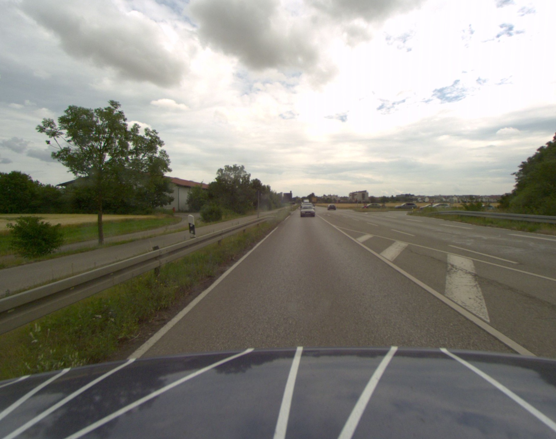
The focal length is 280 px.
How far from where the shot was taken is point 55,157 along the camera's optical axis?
13.2 m

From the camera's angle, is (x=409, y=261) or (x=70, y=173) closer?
(x=409, y=261)

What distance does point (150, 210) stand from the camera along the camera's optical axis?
48487 millimetres

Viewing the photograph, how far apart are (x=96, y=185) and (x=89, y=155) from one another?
1.24 meters

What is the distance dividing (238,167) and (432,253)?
41.1 m

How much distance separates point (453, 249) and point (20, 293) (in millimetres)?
11642

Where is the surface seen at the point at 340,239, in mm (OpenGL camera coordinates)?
(2908, -894, -12609)

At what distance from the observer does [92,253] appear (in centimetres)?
1180

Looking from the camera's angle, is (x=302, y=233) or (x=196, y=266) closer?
(x=196, y=266)

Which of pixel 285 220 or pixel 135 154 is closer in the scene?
pixel 135 154

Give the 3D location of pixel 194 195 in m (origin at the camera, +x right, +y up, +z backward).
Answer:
(-18.46, 5.59, -64.98)

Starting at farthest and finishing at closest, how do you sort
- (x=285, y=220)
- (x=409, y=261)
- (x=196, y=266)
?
(x=285, y=220), (x=409, y=261), (x=196, y=266)

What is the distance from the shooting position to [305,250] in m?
9.98

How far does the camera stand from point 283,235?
14.9 m

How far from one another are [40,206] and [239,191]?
38325mm

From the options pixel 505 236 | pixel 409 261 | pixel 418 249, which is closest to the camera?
pixel 409 261

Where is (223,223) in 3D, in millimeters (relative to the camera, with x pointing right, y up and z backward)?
(-5066, -372, -27741)

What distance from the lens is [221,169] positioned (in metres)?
47.6

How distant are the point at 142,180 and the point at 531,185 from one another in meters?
27.5

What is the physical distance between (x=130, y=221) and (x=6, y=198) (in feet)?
108

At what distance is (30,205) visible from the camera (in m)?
53.4

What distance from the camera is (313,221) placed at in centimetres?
2603

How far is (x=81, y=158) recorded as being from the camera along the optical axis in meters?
11.9
